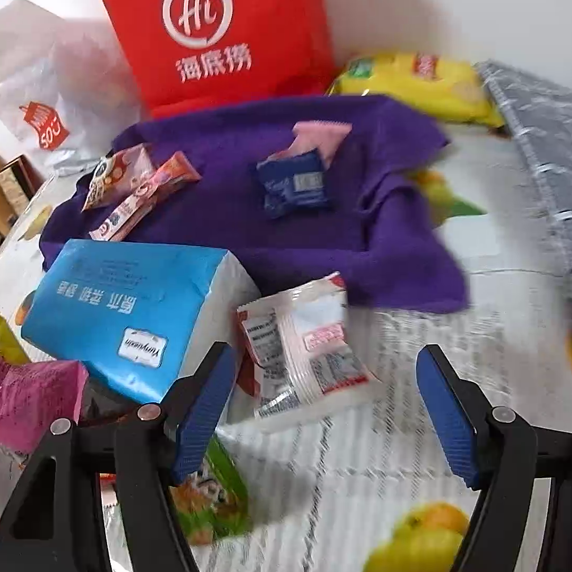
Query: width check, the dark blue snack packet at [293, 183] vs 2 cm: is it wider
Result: Yes
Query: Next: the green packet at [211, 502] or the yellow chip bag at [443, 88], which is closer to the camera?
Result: green packet
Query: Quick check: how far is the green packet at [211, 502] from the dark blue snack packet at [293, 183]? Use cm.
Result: 21
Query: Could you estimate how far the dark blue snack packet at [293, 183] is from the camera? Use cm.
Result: 23
